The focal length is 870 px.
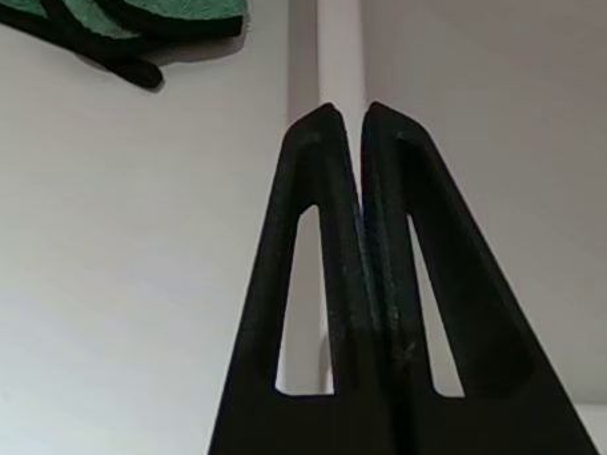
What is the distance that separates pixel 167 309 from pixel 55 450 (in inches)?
2.33

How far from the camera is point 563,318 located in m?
0.365

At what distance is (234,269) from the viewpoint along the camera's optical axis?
31.1 centimetres

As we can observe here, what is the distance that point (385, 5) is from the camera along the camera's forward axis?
403 mm

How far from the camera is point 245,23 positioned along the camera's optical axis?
1.212ft

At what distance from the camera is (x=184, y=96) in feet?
1.140

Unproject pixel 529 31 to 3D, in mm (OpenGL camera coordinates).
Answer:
(119, 105, -455)

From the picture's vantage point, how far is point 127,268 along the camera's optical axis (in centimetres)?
30.5

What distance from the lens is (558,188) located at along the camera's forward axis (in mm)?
403

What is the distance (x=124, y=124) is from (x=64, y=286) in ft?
0.240

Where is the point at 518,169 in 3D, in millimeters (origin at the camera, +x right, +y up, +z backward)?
(99, 28, -403)

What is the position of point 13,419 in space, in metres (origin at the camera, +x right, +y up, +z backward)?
(-0.092, -0.061, -0.273)

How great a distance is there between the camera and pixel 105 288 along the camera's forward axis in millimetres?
301

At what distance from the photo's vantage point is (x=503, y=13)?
45.6 centimetres
